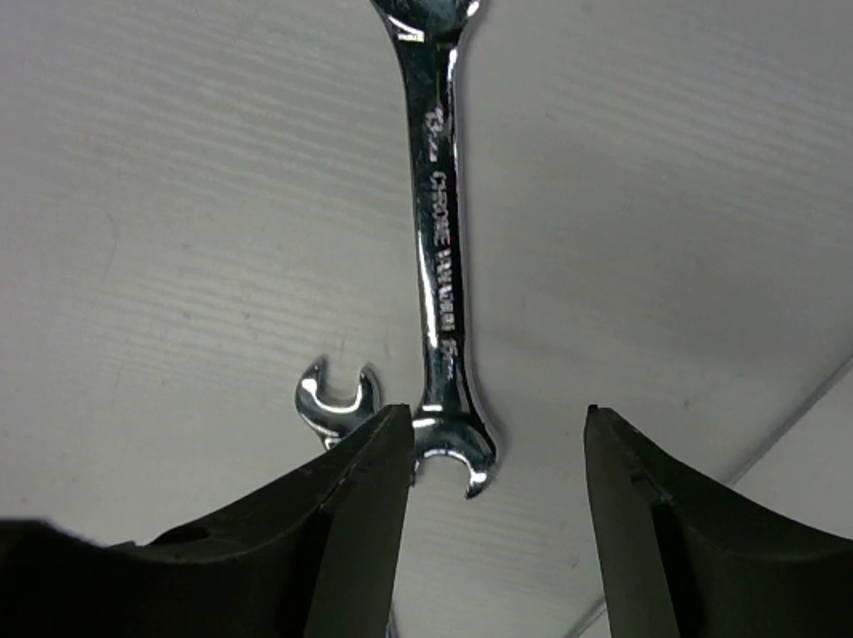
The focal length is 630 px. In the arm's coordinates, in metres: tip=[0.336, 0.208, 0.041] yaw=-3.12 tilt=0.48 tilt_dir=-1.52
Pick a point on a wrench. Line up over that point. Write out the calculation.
Wrench: at (428, 13)
Going straight down, the gripper lands at: (499, 361)
Gap right in the picture ≈ -0.016 m
Gap up in the picture ≈ 0.089 m
Picture right, in the arm's axes = (cos(yaw), sin(yaw)) = (cos(-3.12), sin(-3.12)) = (-1.000, -0.022)
Picture up, in the arm's axes = (-sin(yaw), cos(yaw)) = (0.022, -1.000)
Move = gap right × picture right + gap up × picture up = -0.016 × (-1.000, -0.022) + 0.089 × (0.022, -1.000) = (0.018, -0.089) m
New position = tip + move = (0.336, 0.208) + (0.018, -0.089) = (0.354, 0.119) m
Length of the move = √(0.018² + (-0.089)²) = 0.091 m
Already lined up (within 0.02 m)? 0.091 ≥ 0.02, so no
